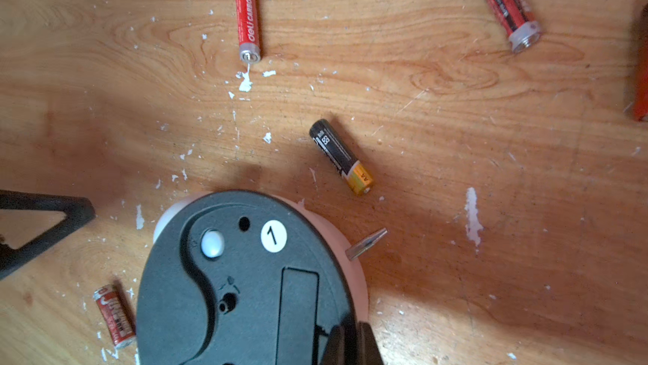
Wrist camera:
[INFO] alignment offset from the gripper axis to the black battery at <341, 156>: Left: 0.7 cm and up: 4.2 cm
[INFO] the striped battery at <506, 9> in-plane gripper correction: Right: 7.5 cm and up: 10.8 cm
[INFO] the alarm side relative to gripper (left/right): Left
[INFO] the red-and-white battery at <115, 315> L/R of the jaws: Left
